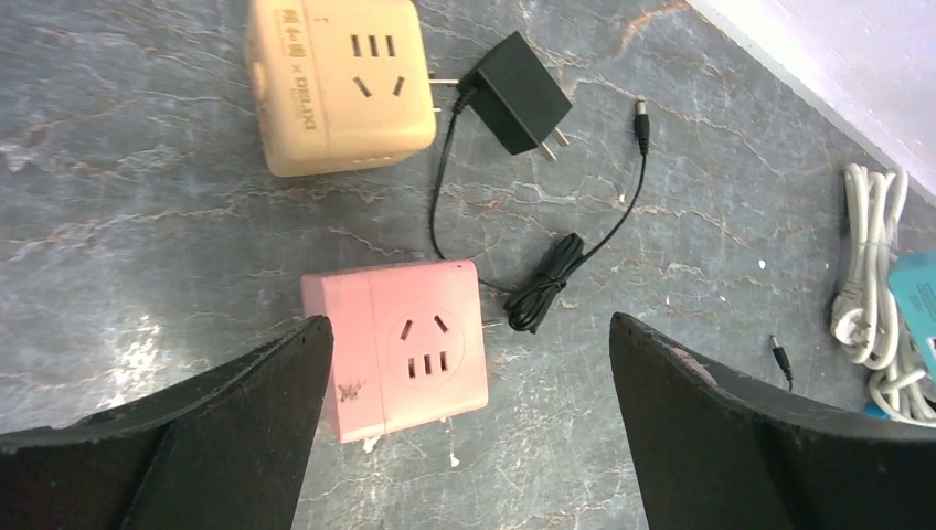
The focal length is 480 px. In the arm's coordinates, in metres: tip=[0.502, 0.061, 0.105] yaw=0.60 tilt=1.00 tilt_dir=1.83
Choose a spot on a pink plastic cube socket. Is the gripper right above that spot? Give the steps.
Pink plastic cube socket: at (407, 380)
Where the gripper would land: (430, 319)
Offset right in the image ≈ -0.008 m
Offset up in the image ≈ -0.022 m
Image right, in the arm's axes = (cos(yaw), sin(yaw)) = (cos(0.60), sin(0.60)) = (0.825, 0.565)
Image up, in the arm's axes = (-sin(yaw), cos(yaw)) = (-0.565, 0.825)
Move = offset right · image right + offset up · image up = -0.008 · (0.825, 0.565) + (-0.022) · (-0.565, 0.825) = (0.006, -0.023) m
New position = tip + move = (0.502, 0.061) + (0.006, -0.023) = (0.508, 0.038) m
Length of the move = √(0.006² + (-0.023)²) = 0.024 m
Lined up (within 0.02 m)? 0.024 ≥ 0.02, so no
